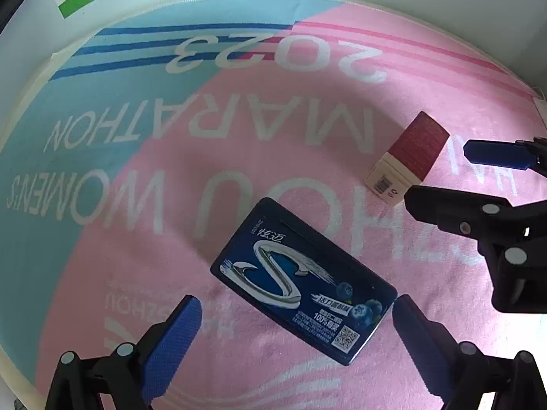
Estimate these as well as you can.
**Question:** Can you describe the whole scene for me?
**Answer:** Black gripper fingers with dark blue pads reach in over a pink and teal cloth printed with upside-down white lettering about a women's marathon in 2023. A flat dark blue pack with a silver S-shaped design and blueberry pictures lies on the cloth, between two of the fingers. A small red and cream box sits nearby, close to another gripper part at the right.

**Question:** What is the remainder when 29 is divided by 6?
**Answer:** Five

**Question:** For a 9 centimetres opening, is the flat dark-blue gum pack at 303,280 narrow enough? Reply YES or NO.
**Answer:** YES

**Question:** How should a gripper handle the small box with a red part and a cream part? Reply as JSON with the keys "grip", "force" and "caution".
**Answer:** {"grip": "pinch two opposite sides", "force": "light", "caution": "avoid squeezing hard enough to crush the box"}

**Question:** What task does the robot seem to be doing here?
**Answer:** Picking up a small flat pack

